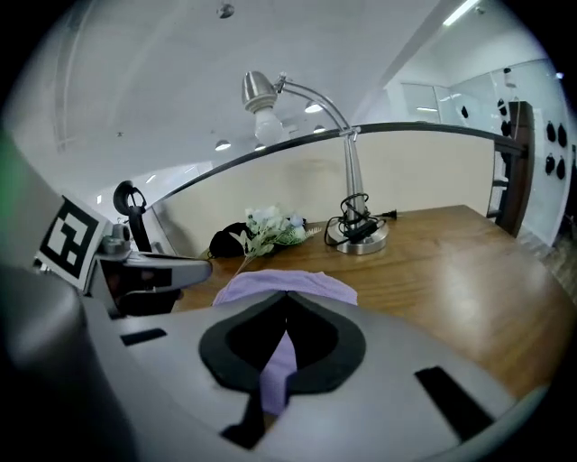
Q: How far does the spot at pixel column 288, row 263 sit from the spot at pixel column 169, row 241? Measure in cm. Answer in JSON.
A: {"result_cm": 96.1}
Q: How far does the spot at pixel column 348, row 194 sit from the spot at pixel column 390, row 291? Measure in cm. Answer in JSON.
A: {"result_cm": 20.7}
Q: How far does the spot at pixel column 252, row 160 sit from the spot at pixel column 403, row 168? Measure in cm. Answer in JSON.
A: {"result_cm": 47.0}
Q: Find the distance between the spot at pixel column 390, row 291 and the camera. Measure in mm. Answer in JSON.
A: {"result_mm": 175}
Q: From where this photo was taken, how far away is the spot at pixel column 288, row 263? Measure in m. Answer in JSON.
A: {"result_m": 0.311}
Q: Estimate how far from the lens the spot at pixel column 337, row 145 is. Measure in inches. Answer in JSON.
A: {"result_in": 13.4}
